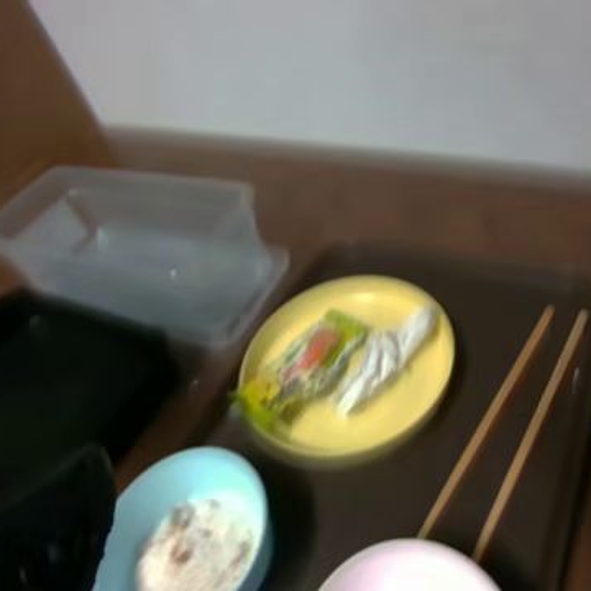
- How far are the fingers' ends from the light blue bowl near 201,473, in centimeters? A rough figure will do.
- About 35cm
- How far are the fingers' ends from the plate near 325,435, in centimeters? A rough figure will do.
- About 34cm
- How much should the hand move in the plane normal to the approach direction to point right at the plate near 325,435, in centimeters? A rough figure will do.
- Left by 3cm / down by 21cm
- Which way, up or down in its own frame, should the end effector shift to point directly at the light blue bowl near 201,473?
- Down
